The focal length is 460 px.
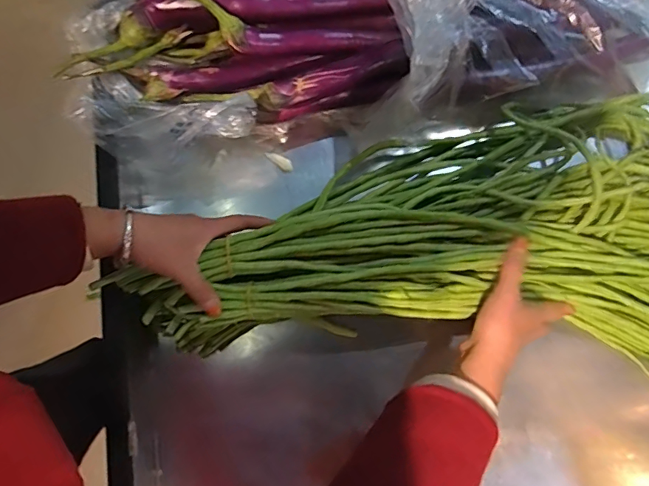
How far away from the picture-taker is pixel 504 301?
0.398m

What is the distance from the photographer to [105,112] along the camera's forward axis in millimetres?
449

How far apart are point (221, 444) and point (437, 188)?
1.186ft

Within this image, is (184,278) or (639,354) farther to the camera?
(639,354)

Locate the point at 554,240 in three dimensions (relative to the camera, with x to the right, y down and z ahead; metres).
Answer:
(0.232, -0.003, 0.466)

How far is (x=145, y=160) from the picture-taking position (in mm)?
501

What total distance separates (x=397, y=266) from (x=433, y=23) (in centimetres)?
23.6

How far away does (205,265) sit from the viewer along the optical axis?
423mm

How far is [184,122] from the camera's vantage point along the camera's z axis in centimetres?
43.9

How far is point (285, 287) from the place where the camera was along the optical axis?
0.426 metres

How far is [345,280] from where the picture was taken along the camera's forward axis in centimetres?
43.2

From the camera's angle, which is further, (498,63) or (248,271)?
(498,63)

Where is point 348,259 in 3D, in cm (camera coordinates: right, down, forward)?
(2.3, 1.4, 43.5)

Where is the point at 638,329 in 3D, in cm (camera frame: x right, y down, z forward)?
(32.3, 8.7, 48.5)

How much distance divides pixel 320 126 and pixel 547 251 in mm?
297

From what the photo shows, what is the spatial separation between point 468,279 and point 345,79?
0.244 metres

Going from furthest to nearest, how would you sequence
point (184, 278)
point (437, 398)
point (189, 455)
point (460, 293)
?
1. point (189, 455)
2. point (460, 293)
3. point (184, 278)
4. point (437, 398)

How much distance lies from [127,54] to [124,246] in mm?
243

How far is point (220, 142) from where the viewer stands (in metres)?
0.534

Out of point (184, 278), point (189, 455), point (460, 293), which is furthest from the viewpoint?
point (189, 455)

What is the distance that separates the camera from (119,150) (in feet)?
1.574

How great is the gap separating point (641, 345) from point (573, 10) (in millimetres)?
361
